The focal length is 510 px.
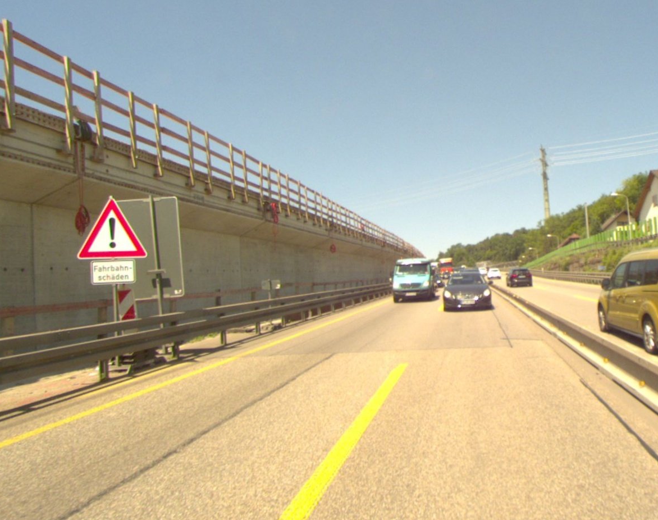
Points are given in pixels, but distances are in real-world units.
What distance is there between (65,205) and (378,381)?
9146mm

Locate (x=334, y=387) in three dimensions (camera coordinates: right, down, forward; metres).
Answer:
(0.17, 1.88, 7.74)

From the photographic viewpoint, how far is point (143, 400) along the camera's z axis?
8.09 m

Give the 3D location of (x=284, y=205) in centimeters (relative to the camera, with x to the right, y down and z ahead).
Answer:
(-166, -246, 2513)

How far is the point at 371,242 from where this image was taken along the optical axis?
45.0m

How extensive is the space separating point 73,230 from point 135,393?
677 cm

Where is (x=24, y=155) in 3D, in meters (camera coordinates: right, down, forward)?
(-5.48, -1.96, 11.80)

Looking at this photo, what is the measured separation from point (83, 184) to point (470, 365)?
31.2ft

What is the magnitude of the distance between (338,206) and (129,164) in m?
20.1

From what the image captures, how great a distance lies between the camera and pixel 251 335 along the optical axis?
621 inches

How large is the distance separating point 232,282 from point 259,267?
2.69 m

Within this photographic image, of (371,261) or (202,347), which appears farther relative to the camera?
(371,261)

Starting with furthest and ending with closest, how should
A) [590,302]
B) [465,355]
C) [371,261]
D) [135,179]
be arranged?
1. [371,261]
2. [590,302]
3. [135,179]
4. [465,355]

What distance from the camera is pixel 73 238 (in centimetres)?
1430

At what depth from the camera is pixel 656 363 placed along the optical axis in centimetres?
723

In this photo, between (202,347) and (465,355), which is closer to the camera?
(465,355)

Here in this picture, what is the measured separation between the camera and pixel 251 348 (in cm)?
1300

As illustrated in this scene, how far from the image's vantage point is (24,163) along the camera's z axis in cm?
1178

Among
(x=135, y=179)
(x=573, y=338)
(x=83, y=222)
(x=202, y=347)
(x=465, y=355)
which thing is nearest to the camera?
(x=573, y=338)

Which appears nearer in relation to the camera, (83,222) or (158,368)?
(158,368)

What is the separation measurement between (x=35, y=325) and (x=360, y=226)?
93.8 feet

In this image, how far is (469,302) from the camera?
18.4m

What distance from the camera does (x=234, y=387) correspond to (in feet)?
27.5
